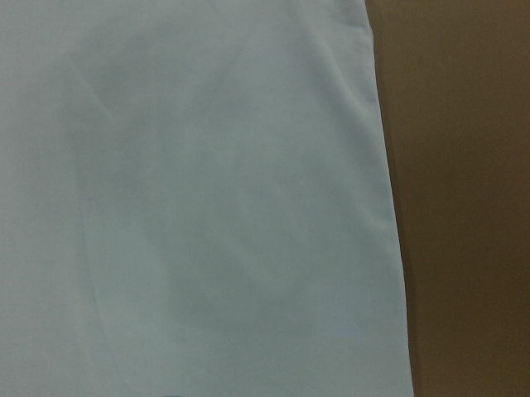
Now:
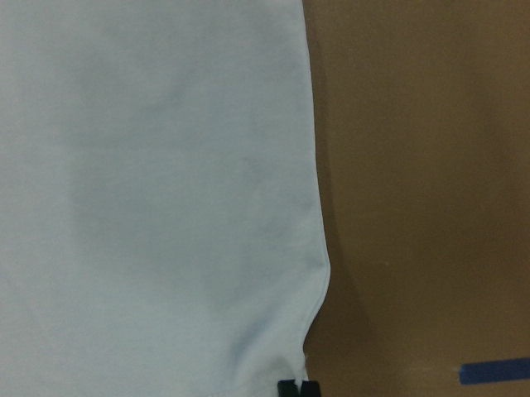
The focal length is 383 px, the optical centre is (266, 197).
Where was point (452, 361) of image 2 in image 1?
out of view
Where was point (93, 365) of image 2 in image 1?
out of view
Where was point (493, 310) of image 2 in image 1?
out of view
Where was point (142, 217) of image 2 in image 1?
out of view
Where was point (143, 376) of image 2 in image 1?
out of view
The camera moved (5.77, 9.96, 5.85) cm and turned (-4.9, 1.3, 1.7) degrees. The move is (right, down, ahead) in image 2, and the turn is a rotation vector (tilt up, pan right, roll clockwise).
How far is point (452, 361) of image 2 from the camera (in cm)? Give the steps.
Match in image 1: out of view, so can't triangulate
Depth ≈ 17.9 cm
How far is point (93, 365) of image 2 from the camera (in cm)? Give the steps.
Match in image 1: out of view, so can't triangulate
Depth ≈ 18.7 cm
